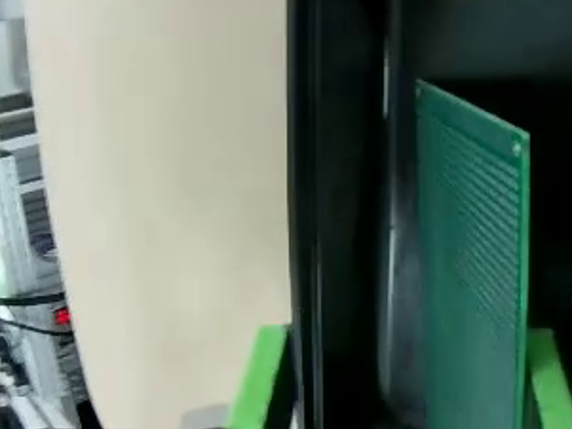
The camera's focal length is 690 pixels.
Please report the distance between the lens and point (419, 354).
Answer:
~8.7 inches
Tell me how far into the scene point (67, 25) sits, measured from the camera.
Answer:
~16.0 inches
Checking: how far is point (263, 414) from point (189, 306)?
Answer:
~9.7 inches
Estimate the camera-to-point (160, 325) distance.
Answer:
~15.8 inches
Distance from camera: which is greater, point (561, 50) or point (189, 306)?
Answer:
point (189, 306)
